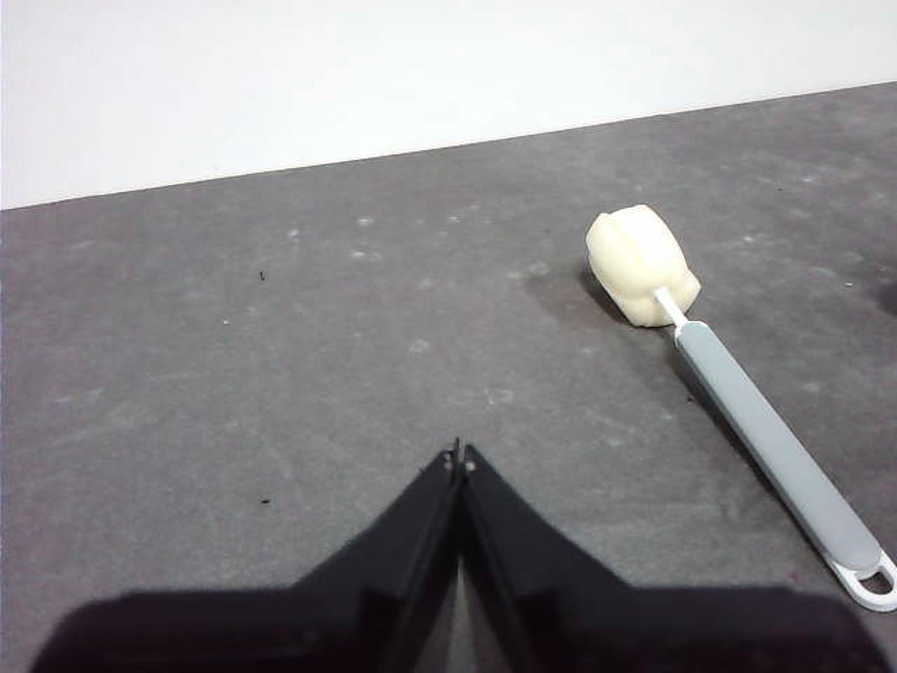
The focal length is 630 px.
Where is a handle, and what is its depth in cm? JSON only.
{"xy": [851, 550], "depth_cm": 23.7}
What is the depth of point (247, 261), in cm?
51.6
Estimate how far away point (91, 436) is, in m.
0.336
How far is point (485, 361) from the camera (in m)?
0.377
